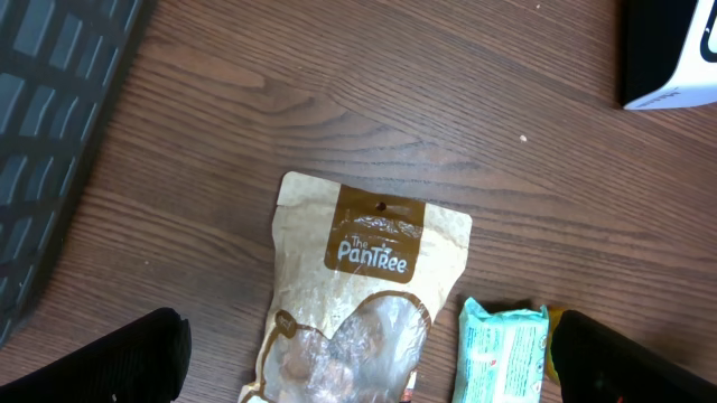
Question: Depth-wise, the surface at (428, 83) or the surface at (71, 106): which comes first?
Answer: the surface at (71, 106)

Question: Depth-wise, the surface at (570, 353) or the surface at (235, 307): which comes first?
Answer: the surface at (570, 353)

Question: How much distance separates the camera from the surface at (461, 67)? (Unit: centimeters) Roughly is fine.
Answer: 30 centimeters

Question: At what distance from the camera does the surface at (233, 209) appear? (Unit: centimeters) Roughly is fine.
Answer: 28 centimeters

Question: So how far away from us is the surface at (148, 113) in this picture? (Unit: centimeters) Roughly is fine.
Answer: 27 centimeters

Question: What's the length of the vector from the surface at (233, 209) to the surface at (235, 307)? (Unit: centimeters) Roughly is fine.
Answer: 8 centimeters

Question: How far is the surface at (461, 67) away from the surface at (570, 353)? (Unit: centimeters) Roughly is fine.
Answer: 26 centimeters

